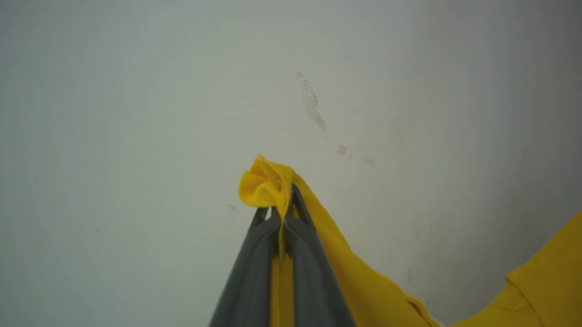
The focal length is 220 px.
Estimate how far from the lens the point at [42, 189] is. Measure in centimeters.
around 30 cm

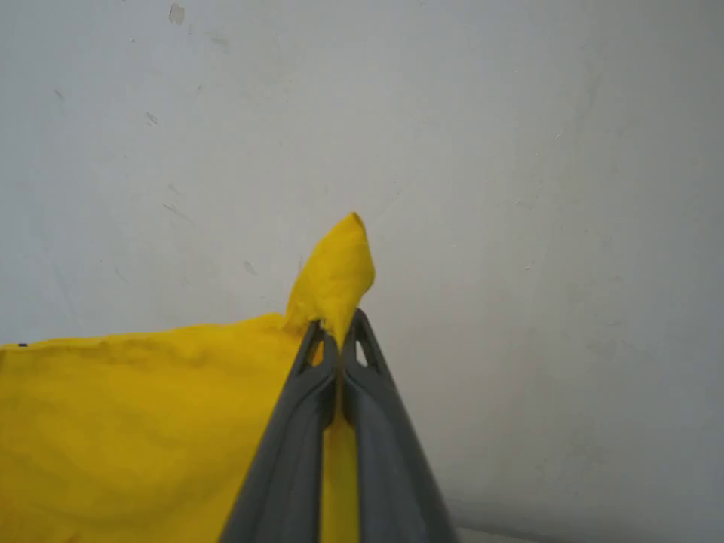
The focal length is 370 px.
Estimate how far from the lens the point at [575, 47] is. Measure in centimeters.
around 25 cm

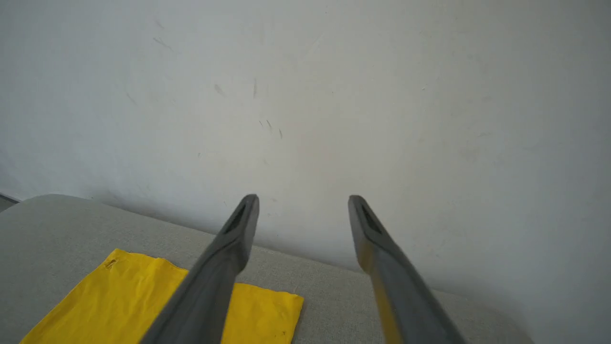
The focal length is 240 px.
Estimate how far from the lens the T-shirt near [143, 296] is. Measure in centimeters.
around 33 cm

